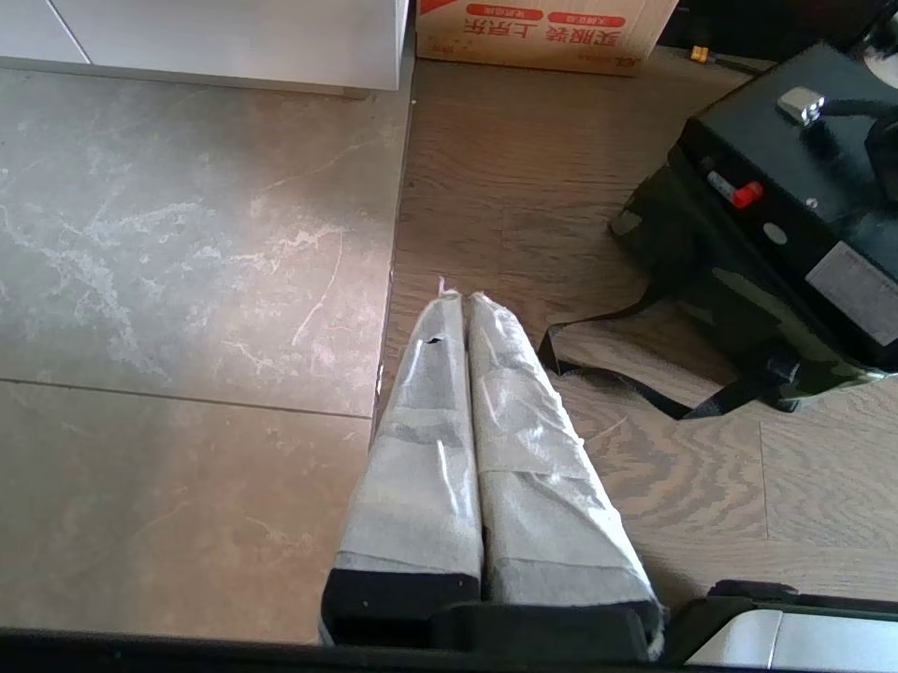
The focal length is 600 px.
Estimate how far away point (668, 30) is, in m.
0.800
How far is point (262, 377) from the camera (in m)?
0.680
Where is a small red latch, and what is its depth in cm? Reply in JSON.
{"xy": [744, 193], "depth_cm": 55.7}
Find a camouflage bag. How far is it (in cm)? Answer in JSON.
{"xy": [676, 271], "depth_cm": 61.0}
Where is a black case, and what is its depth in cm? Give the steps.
Pixel: (836, 205)
Edge pixels: (726, 95), (882, 376)
Size in the image = √((882 - 726)² + (376 - 95)²) = 321 px
Actual size ≈ 29.8 cm
Depth = focal length · actual size / size in the image = 600 · 29.8 / 321 = 55.7 cm
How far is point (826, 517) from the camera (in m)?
0.649
